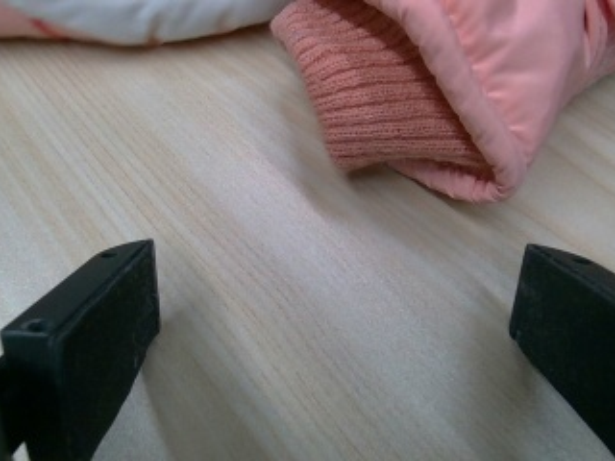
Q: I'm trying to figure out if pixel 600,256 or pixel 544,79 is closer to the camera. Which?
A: pixel 544,79
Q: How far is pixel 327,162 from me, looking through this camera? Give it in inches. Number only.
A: 4.9
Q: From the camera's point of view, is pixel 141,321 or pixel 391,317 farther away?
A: pixel 391,317
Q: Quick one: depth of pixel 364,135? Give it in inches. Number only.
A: 4.0
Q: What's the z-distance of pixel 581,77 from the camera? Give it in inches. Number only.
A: 4.3
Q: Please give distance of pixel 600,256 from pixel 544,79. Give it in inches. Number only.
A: 2.1
